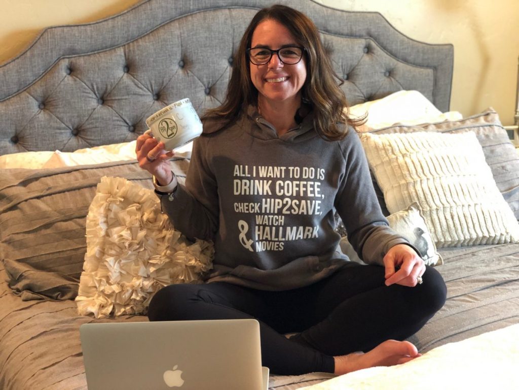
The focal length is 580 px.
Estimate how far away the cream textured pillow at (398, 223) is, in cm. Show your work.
Edges: (339, 244), (435, 244)
Actual size ≈ 27.3 cm
Size in pixels = 435 - 339 = 96 px
Depth = focal length * actual size / size in pixels = 580 * 27.3 / 96 = 164.9 cm
